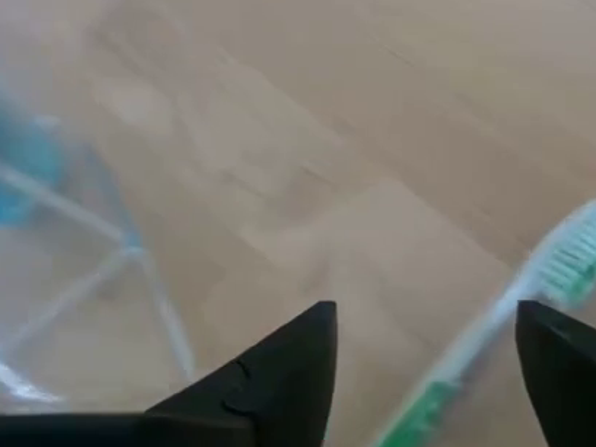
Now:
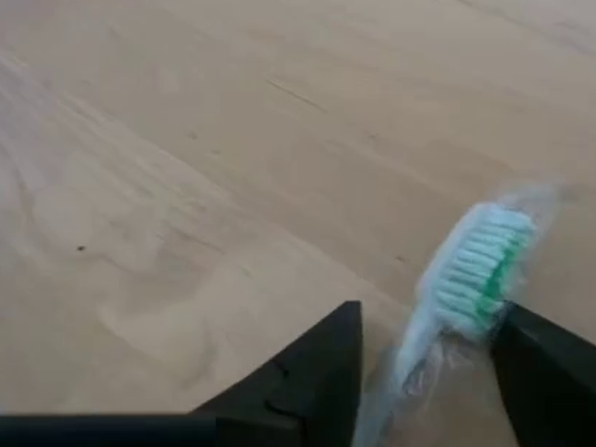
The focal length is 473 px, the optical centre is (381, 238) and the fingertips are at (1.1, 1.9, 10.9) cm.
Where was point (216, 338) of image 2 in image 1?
[337, 261]
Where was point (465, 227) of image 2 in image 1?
[578, 218]
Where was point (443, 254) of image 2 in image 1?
[555, 236]
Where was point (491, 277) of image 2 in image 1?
[593, 264]
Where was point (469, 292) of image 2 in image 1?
[570, 272]
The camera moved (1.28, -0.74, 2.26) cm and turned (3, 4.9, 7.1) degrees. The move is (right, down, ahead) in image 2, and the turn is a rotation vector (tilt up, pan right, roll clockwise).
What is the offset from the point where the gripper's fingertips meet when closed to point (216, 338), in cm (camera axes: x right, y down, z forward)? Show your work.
In image 1: (337, 261)
Lens distortion: small
Corrected for the turn = (337, 261) rotated by (-3, -4.9, -7.1) degrees = (300, 294)
Shift in x = 300 - 216 = 84 px
Pixels from centre = 300 - 381 = -81 px
Depth = (focal length · move right - pixels from centre · move ahead) / shift = (473 · 1.28 - (-81) · 2.26) / 84 = (605.44 - (-183.06)) / 84 = 788.5 / 84 = 9.4 cm
Right of the camera = (x - centre x) · depth / focal length = (216 - 381) · 9.4 / 473 = -3.3 cm
Down from the camera = (y - centre y) · depth / focal length = (338 - 238) · 9.4 / 473 = 2.0 cm
Offset = (right, down, depth) - fingertips = (-3.3, 2.0, 9.4) - (1.1, 1.9, 10.9) = (-4.4, 0.1, -1.5) cm
Is that point where the fingertips would close? maybe
